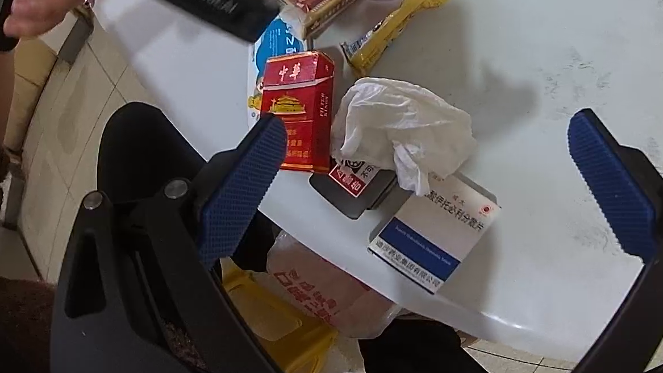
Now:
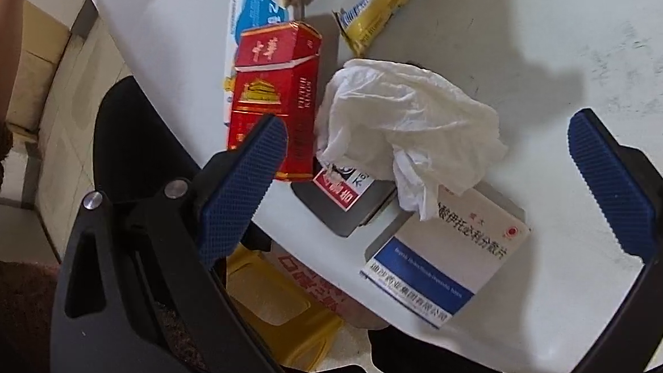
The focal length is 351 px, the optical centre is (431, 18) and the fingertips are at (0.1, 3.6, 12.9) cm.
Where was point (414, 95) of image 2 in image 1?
[409, 102]
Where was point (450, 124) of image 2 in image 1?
[436, 122]
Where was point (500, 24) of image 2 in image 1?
[471, 53]
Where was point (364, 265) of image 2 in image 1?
[370, 243]
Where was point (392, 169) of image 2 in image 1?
[393, 159]
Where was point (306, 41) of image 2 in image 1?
[324, 65]
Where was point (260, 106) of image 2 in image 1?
[286, 116]
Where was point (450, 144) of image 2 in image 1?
[436, 138]
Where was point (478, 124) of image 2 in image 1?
[456, 124]
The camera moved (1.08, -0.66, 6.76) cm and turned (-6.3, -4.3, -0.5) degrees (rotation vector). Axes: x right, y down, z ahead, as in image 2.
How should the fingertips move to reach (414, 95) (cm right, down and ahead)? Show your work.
Same point in image 1: (409, 102)
Lens distortion: small
With the camera's turn undone = (409, 102) rotated by (6.3, 4.3, 0.5) degrees = (435, 62)
Parallax in y = 62 - 95 = -33 px
Pixels from centre = 62 - 18 = 44 px
Depth = (focal length · move down - pixels from centre · move ahead) / parallax = (351 · (-0.66) - 44 · 6.76) / (-33) = (-231.66 - 297.44) / (-33) = -529.1 / (-33) = 16.0 cm
Right of the camera = (x - centre x) · depth / focal length = (414 - 431) · 16.0 / 351 = -0.8 cm
Down from the camera = (y - centre y) · depth / focal length = (95 - 18) · 16.0 / 351 = 3.5 cm
From the fingertips = (right, down, depth) - fingertips = (-0.8, 3.5, 16.0) - (0.1, 3.6, 12.9) = (-0.9, -0.1, 3.1) cm
Would closing now pinch that exact spot? no
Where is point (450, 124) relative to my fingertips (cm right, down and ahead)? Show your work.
Same point in image 1: (436, 122)
Lens distortion: small
With the camera's turn undone = (436, 122) rotated by (6.3, 4.3, 0.5) degrees = (461, 82)
Parallax in y = 82 - 124 = -42 px
Pixels from centre = 82 - 18 = 64 px
Depth = (focal length · move down - pixels from centre · move ahead) / parallax = (351 · (-0.66) - 64 · 6.76) / (-42) = (-231.66 - 432.64) / (-42) = -664.3 / (-42) = 15.8 cm
Right of the camera = (x - centre x) · depth / focal length = (450 - 431) · 15.8 / 351 = 0.9 cm
Down from the camera = (y - centre y) · depth / focal length = (124 - 18) · 15.8 / 351 = 4.8 cm
From the fingertips = (right, down, depth) - fingertips = (0.9, 4.8, 15.8) - (0.1, 3.6, 12.9) = (0.8, 1.2, 2.9) cm
Would closing now pinch that exact spot? no
